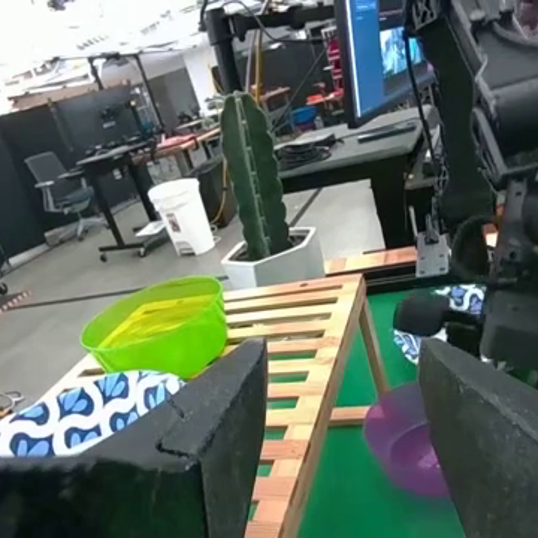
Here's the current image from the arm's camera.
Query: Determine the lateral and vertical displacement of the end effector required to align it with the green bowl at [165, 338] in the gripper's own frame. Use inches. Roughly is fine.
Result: 4 in to the left, 4 in down.
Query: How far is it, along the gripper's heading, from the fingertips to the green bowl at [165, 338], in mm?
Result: Around 207 mm.
